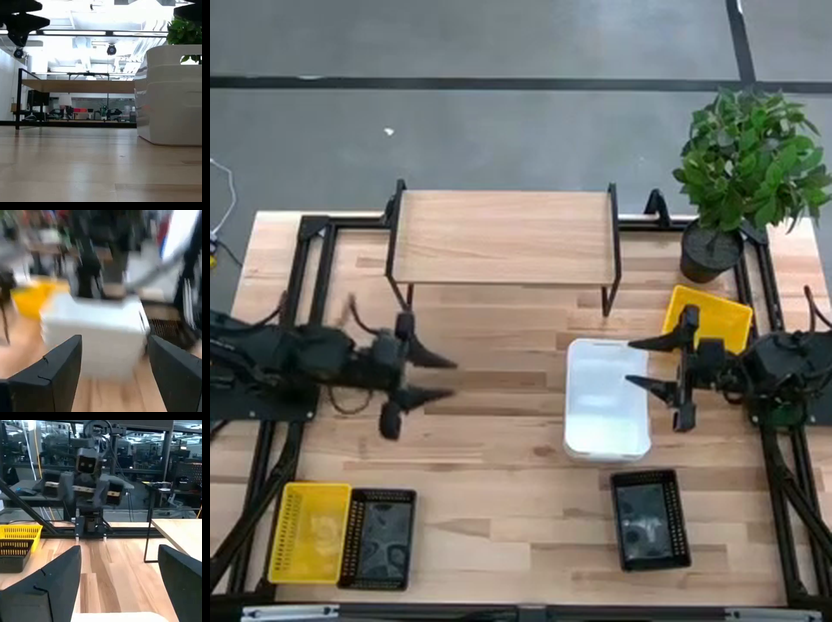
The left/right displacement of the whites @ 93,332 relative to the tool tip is 25mm left.
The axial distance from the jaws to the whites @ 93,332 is 188mm.
